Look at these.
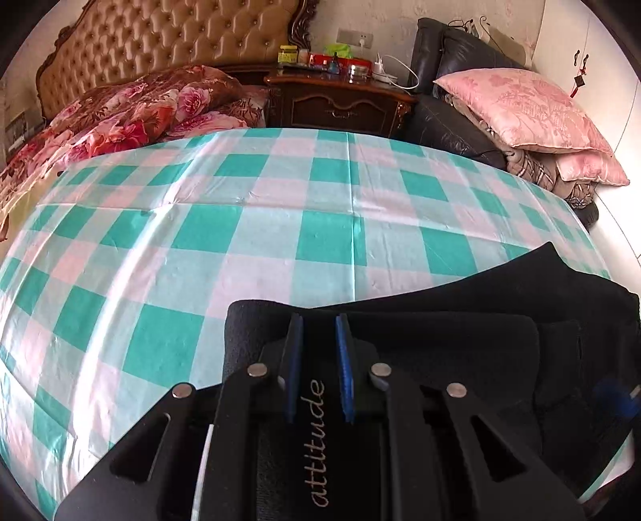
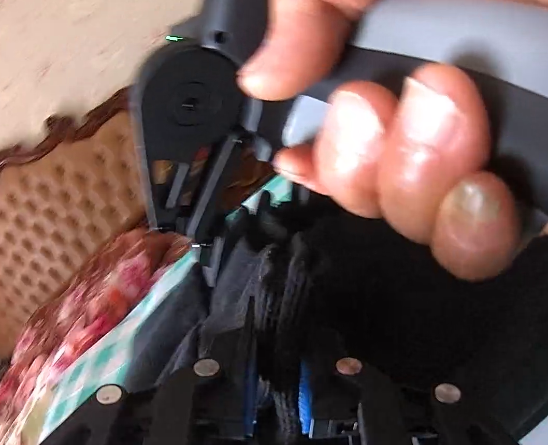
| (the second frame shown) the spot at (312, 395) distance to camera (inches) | 2.7 |
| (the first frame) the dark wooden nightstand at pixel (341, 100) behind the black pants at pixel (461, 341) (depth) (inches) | 25.4 |
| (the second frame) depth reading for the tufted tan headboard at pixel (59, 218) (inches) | 54.3 |
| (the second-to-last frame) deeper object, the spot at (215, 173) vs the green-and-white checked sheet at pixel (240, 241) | spot at (215, 173) |
